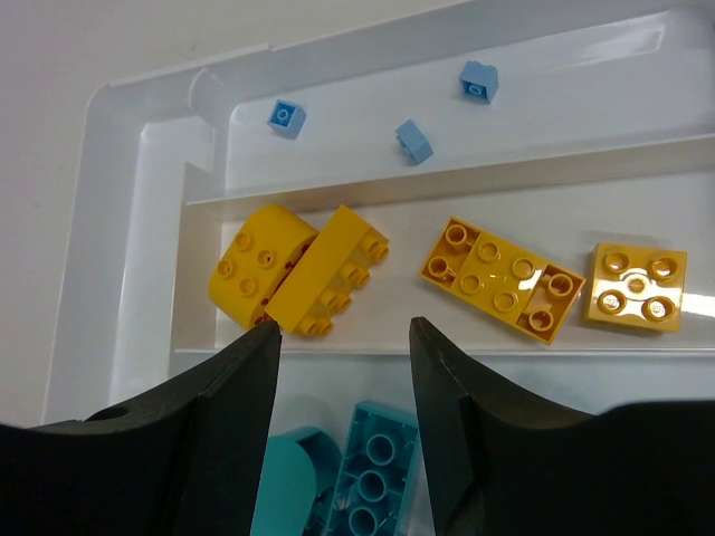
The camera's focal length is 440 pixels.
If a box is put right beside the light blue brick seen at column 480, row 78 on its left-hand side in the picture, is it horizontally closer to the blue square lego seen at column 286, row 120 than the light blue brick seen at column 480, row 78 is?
yes

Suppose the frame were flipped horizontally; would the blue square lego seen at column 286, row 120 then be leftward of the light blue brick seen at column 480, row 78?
no

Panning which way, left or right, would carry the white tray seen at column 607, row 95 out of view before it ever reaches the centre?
left

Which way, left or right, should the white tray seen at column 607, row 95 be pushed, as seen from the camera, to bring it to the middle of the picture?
left

